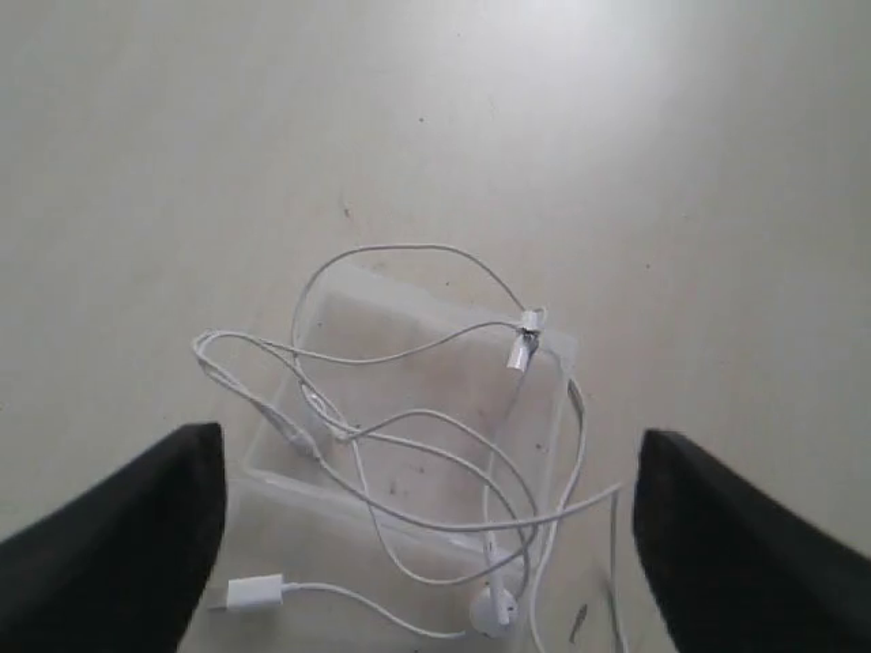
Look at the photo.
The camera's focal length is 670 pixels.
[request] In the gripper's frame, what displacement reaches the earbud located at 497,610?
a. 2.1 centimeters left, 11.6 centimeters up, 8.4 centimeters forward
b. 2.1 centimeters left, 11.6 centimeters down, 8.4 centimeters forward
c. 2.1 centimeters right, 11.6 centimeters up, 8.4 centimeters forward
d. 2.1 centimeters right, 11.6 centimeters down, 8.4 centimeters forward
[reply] d. 2.1 centimeters right, 11.6 centimeters down, 8.4 centimeters forward
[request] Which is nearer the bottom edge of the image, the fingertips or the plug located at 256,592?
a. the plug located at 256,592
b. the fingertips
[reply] a. the plug located at 256,592
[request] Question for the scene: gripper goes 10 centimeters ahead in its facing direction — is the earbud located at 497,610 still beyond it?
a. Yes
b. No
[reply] b. No
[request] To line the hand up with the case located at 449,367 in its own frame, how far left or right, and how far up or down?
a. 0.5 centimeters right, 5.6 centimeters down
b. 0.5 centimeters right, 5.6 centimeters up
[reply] a. 0.5 centimeters right, 5.6 centimeters down
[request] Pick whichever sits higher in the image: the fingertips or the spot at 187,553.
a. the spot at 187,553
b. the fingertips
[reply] b. the fingertips
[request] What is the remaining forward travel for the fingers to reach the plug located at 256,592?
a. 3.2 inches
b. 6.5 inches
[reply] a. 3.2 inches
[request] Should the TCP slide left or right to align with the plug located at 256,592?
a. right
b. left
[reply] b. left
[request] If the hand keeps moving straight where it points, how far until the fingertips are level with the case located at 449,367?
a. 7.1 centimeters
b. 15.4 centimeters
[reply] b. 15.4 centimeters
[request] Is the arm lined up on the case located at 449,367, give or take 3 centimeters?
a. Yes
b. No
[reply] b. No
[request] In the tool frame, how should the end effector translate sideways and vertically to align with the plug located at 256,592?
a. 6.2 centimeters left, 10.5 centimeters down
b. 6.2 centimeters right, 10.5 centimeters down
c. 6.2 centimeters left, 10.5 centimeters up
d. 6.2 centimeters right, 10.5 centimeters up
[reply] a. 6.2 centimeters left, 10.5 centimeters down
